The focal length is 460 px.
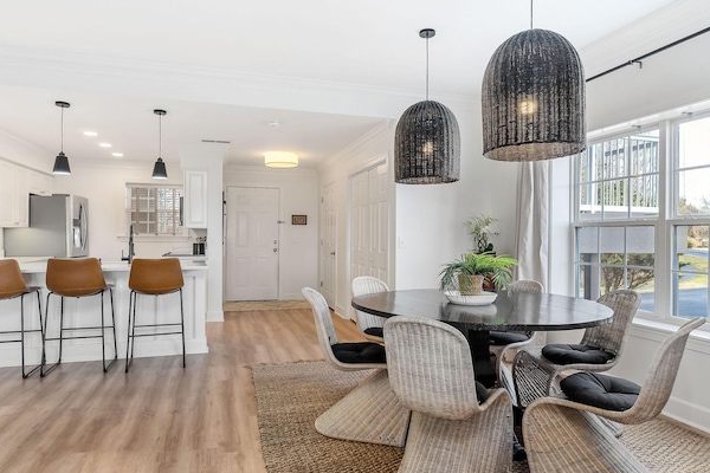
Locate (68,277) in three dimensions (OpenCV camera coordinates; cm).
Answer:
(-225, 32, 358)

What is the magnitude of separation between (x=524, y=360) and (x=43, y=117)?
488 centimetres

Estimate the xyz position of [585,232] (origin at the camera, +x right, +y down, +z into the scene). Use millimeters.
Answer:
(1898, -33, 3819)

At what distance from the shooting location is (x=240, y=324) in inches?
226

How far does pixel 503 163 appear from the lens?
454 cm

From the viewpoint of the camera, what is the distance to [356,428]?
97.9 inches

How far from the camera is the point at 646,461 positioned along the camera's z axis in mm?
2255

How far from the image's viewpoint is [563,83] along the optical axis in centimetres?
179

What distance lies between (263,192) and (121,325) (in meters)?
4.04

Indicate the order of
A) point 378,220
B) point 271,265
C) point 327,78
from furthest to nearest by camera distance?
point 271,265 > point 378,220 > point 327,78

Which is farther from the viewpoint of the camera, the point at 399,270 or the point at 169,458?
the point at 399,270

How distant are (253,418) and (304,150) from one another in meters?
4.11

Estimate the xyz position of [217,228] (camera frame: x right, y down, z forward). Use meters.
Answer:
(-1.77, -0.10, 5.88)

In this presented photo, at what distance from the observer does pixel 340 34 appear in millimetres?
3266

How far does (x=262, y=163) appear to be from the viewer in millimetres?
7245

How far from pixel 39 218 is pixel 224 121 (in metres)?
3.35

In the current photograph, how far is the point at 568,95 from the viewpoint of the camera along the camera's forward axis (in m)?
1.80

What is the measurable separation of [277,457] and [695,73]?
3.20m

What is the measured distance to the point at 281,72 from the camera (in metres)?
4.02

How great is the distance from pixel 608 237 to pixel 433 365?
2506 mm

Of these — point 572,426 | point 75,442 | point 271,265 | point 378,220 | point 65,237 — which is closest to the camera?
point 572,426

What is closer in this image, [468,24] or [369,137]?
[468,24]

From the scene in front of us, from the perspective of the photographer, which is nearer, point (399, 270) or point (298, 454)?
point (298, 454)
